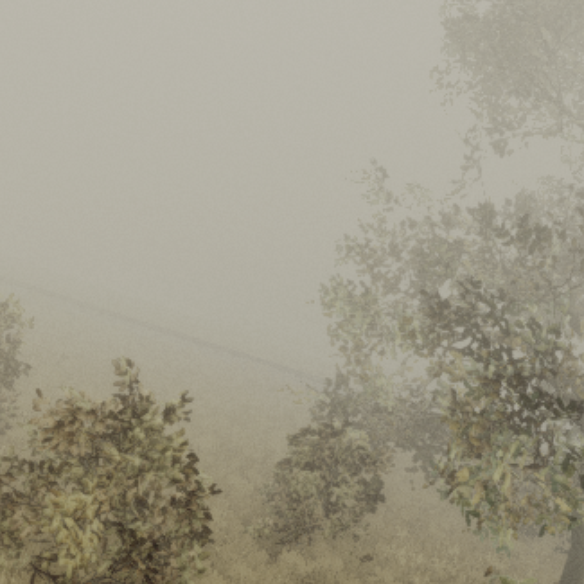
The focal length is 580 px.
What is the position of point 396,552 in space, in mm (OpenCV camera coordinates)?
(2352, 5541, 13147)

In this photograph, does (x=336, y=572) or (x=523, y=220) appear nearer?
(x=523, y=220)

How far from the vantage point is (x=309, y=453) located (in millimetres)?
12038

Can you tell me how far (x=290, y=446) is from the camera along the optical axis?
12510 mm

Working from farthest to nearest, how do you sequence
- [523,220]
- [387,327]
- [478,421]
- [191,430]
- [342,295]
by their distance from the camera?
1. [191,430]
2. [387,327]
3. [342,295]
4. [523,220]
5. [478,421]

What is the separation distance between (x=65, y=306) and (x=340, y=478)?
1125 inches

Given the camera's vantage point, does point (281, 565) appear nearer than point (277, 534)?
Yes

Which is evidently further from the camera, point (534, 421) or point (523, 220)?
point (523, 220)

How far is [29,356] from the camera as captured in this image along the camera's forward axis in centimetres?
1985

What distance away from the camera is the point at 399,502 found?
1708cm

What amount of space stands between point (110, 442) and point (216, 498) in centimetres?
599

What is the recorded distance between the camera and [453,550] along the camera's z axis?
1421 centimetres

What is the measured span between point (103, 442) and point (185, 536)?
1.85 metres

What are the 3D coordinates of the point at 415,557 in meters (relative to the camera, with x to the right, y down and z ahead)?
(2.73, 5.56, 12.89)

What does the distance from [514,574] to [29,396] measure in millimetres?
13289

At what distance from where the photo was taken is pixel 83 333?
1164 inches

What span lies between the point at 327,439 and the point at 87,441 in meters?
6.19

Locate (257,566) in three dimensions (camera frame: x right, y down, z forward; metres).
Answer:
(-0.52, 4.79, 11.09)

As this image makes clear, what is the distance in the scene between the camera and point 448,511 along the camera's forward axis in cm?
1839

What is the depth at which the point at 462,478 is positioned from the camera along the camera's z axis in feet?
25.7

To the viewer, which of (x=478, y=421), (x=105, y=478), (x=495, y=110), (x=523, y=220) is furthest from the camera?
(x=495, y=110)
